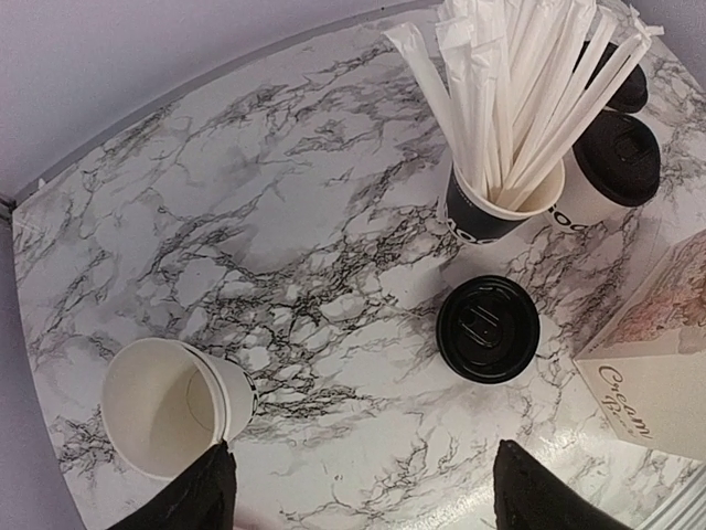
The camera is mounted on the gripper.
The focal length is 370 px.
How far away does the surface at x=138, y=213 sit from the point where this was shot? Answer in a sentence.
The photo places the surface at x=138, y=213 at a depth of 362 mm.
Is the loose lid at pixel x=488, y=329 farther from the camera than the straw cup at pixel x=492, y=208? Answer yes or no.
Yes.
Tell me which of the lidless cup at pixel x=166, y=406 and the surface at x=555, y=428 is more distant from the lens. Answer in a sentence.
Between the lidless cup at pixel x=166, y=406 and the surface at x=555, y=428, the greater distance from the camera belongs to the surface at x=555, y=428.
